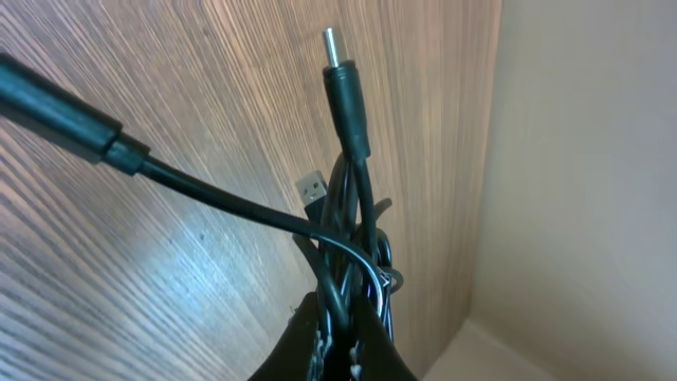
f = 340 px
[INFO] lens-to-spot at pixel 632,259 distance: 53.6 cm
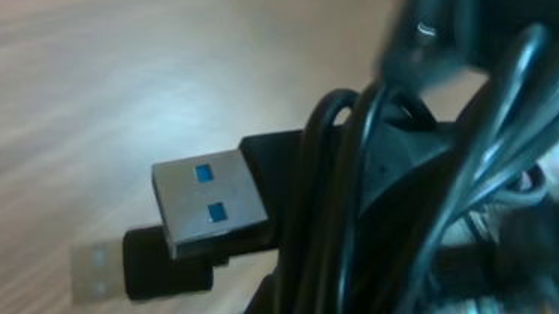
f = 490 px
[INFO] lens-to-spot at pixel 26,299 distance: 25.7 cm
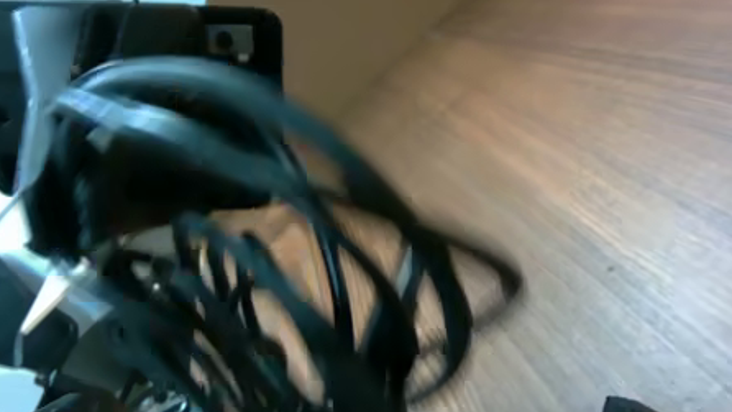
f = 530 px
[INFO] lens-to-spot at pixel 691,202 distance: 32.3 cm
